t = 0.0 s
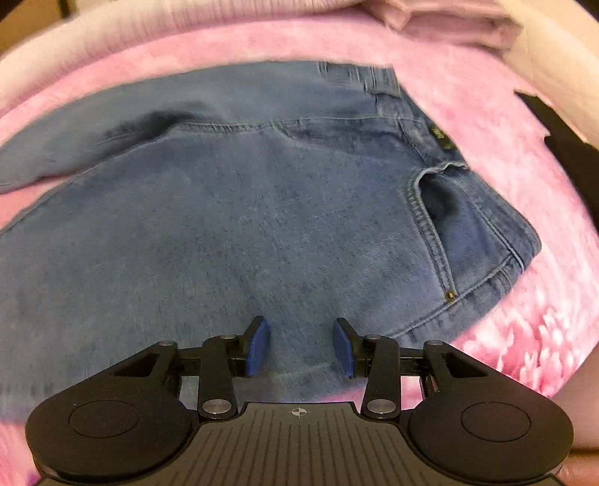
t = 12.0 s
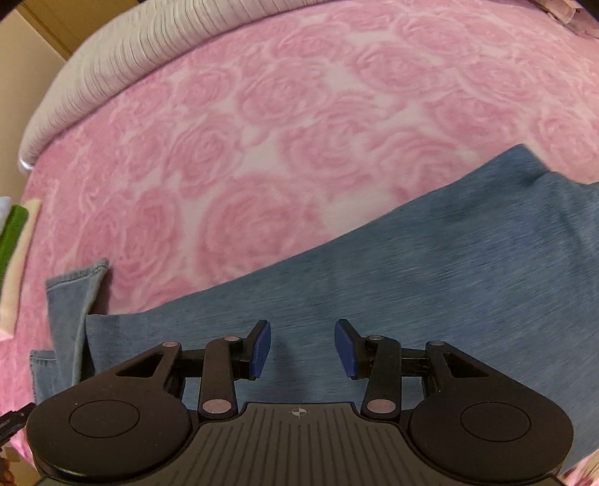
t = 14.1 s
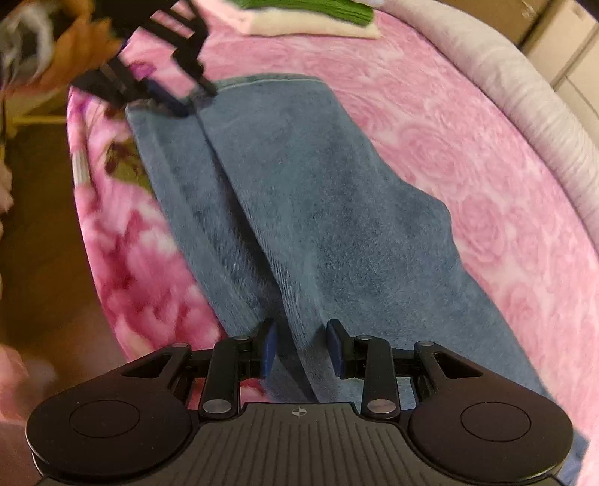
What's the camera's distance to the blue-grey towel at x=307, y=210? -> Around 172 millimeters
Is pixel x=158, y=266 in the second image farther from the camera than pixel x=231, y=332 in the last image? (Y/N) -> Y
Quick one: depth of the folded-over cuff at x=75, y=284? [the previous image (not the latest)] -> Around 250 millimeters
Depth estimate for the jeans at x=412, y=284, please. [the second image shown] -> Around 165 millimeters
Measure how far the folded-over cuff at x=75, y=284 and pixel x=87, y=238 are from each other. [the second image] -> Around 84 millimeters
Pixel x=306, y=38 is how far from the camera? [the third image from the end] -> Around 387 millimeters
